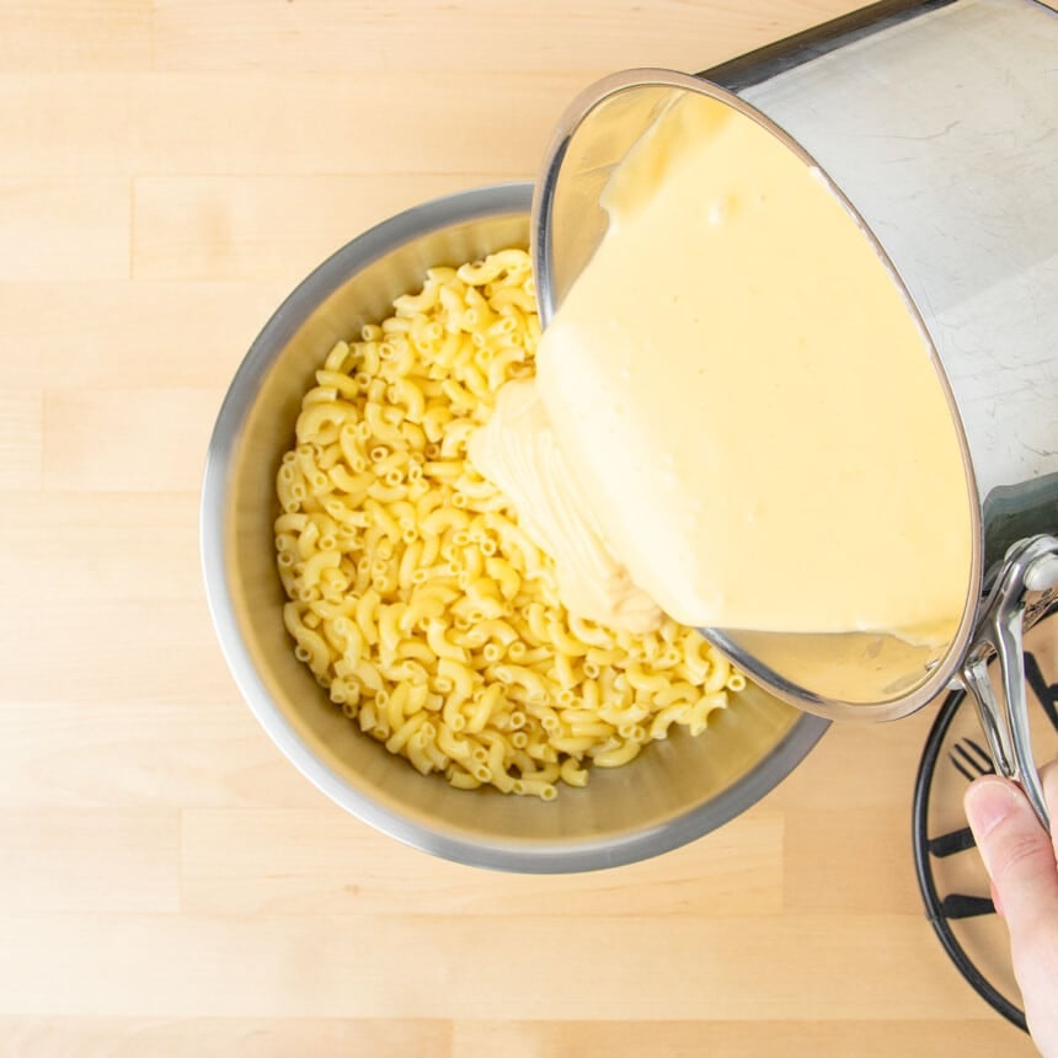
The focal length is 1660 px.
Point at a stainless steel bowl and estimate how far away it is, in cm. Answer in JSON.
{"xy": [304, 710], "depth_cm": 63.0}
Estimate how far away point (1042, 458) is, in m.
0.46
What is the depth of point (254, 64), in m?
0.69
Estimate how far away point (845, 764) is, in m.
0.69
